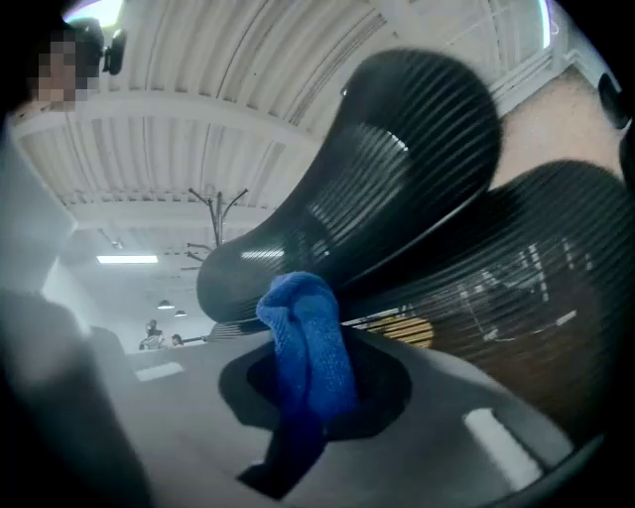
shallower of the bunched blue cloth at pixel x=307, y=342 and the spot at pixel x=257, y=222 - the bunched blue cloth at pixel x=307, y=342
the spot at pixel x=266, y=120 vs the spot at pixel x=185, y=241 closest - the spot at pixel x=266, y=120
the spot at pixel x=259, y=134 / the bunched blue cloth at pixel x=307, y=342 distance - 5.9 ft
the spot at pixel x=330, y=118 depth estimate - 4.8 ft
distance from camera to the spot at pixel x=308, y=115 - 4.6 ft
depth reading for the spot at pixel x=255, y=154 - 5.5 ft
